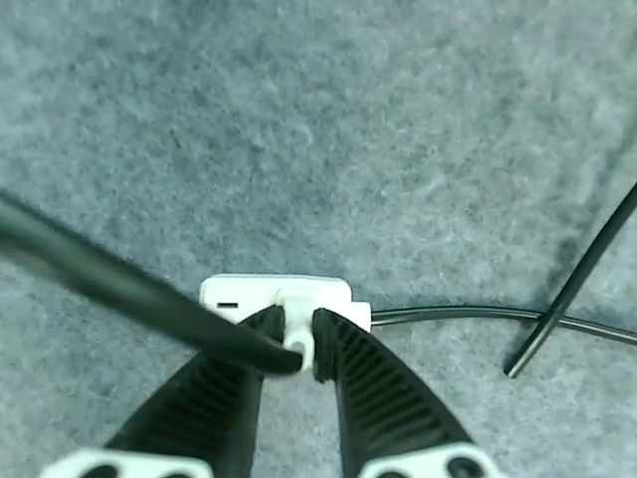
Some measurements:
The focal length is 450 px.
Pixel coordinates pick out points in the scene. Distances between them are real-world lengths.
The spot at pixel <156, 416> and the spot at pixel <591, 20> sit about 16.8 centimetres from each other.
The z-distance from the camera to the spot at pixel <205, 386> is 9.2 centimetres.
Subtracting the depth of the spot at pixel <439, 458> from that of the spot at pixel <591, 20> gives 6.8 centimetres.
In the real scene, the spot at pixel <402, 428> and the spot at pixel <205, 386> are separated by 4.0 centimetres, point to point.
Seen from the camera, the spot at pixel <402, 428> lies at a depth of 8.5 centimetres.
